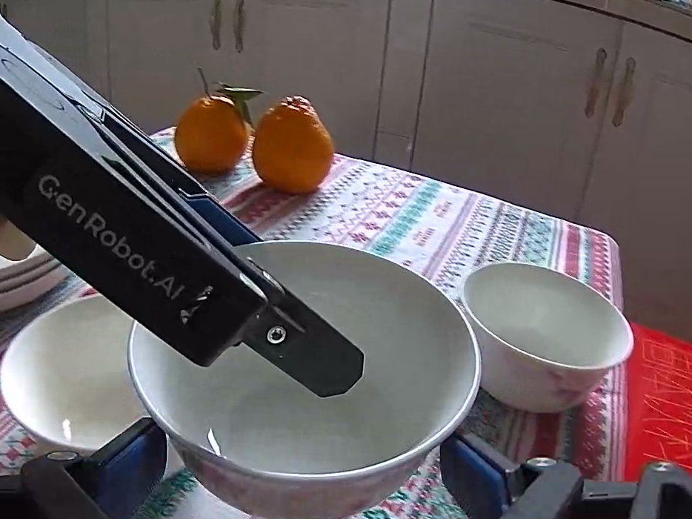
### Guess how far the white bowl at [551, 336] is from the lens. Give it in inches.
13.3 inches

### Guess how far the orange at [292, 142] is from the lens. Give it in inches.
19.7 inches

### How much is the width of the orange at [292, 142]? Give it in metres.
0.079 metres

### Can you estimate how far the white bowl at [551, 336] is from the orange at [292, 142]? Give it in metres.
0.293 metres

